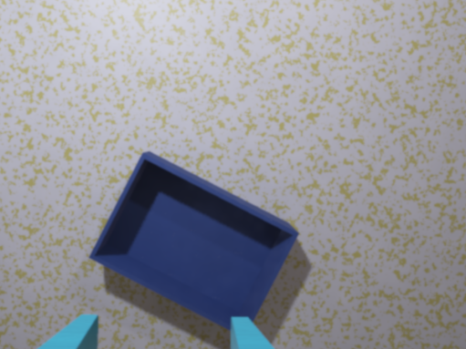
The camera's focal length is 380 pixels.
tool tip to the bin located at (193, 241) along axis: 318 mm
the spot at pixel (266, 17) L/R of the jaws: right
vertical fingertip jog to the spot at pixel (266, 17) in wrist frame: up 228 mm
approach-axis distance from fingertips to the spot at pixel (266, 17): 311 mm
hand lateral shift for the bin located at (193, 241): right 9 mm
